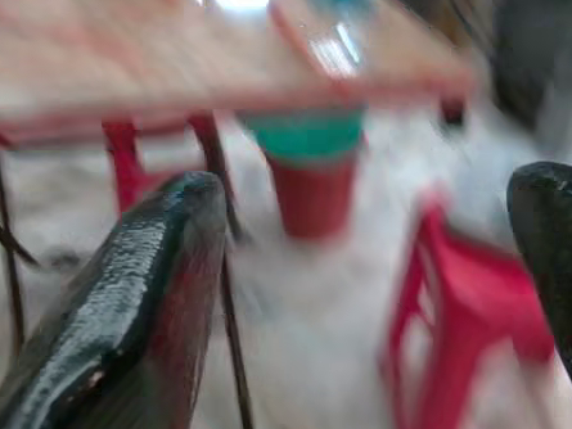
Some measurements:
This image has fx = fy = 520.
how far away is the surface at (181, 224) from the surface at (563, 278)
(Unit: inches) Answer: 2.3 in.
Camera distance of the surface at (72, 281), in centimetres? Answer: 6.3 cm.
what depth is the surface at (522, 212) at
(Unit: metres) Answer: 0.095 m.
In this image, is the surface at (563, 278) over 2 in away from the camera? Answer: Yes.
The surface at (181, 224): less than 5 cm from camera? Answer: No.
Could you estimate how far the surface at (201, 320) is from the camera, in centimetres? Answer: 8.0 cm.
